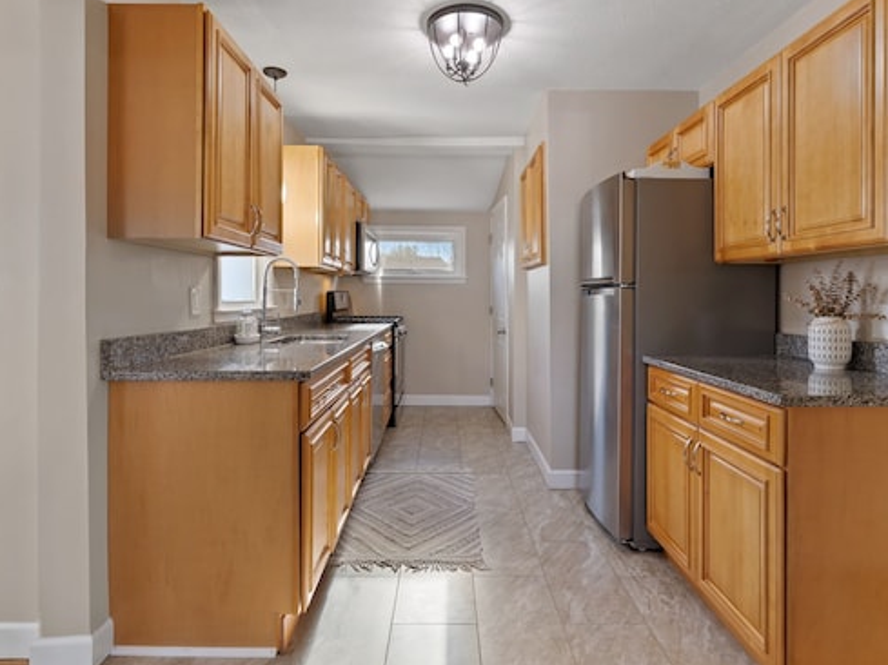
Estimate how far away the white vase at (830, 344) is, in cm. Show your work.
Opposite edges: (830, 316), (830, 371)
Actual size ~ 19.2 cm
Apparent size = 371 - 316 = 55 px
Focal length ~ 530 px
Depth = focal length * actual size / apparent size = 530 * 19.2 / 55 = 185.0 cm
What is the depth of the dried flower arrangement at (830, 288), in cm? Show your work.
Opposite edges: (786, 296), (885, 296)
Actual size ~ 36.3 cm
Apparent size = 885 - 786 = 99 px
Depth = focal length * actual size / apparent size = 530 * 36.3 / 99 = 194.3 cm
